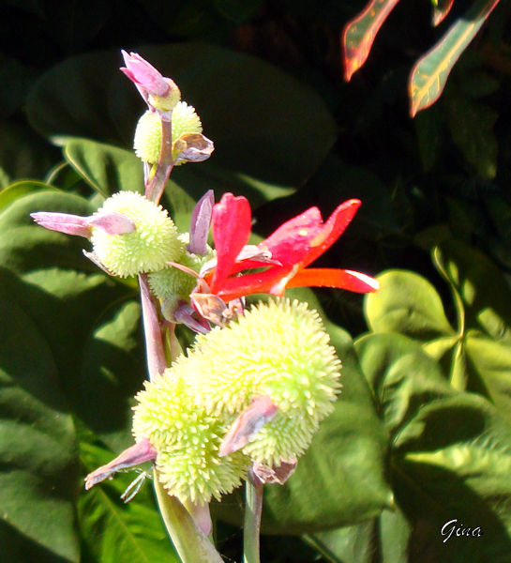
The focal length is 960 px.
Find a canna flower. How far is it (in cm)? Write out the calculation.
Position in the image: (279, 250)
Endpoints: (217, 251), (377, 281)
Size in the image = sqrt((377 - 217)**2 + (281 - 251)**2) = 163 px
Physical size ~ 3.7 cm
Distance = focal length * physical size / size in the image = 960 * 3.7 / 163 = 21.8 cm
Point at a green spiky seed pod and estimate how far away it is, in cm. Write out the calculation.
Position in the image: (270, 371)
Endpoints: (232, 322), (311, 436)
Size in the image = sqrt((311 - 232)**2 + (436 - 322)**2) = 139 px
Physical size ~ 3.0 cm
Distance = focal length * physical size / size in the image = 960 * 3.0 / 139 = 20.7 cm
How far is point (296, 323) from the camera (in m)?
0.208
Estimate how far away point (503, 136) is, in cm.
45.9
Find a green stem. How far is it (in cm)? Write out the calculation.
Position in the image: (151, 330)
Endpoints: (142, 274), (157, 372)
Size in the image = sqrt((157 - 142)**2 + (372 - 274)**2) = 99 px
Physical size ~ 2.3 cm
Distance = focal length * physical size / size in the image = 960 * 2.3 / 99 = 22.3 cm
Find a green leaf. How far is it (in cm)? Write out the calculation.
Position in the image: (221, 97)
Endpoints: (36, 85), (334, 128)
Size in the image = sqrt((334 - 36)**2 + (128 - 85)**2) = 301 px
Physical size ~ 12.6 cm
Distance = focal length * physical size / size in the image = 960 * 12.6 / 301 = 40.2 cm
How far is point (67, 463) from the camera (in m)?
0.306
